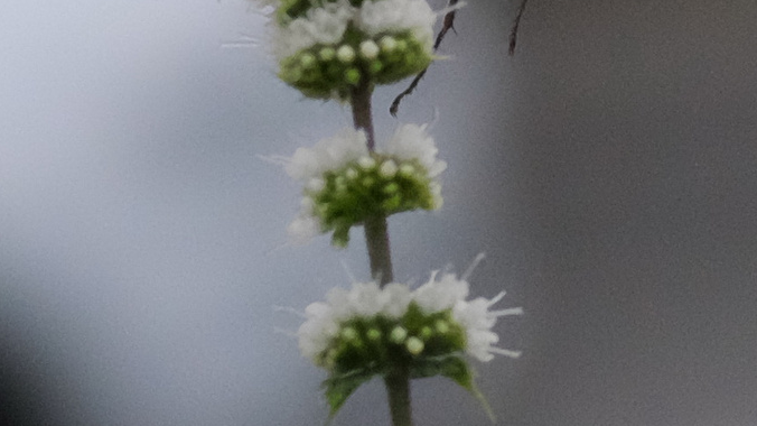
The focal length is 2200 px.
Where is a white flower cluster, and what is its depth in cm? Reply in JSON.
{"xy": [394, 308], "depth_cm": 12.2}
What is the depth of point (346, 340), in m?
0.123
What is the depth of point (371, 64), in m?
0.119
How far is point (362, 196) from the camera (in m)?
0.124
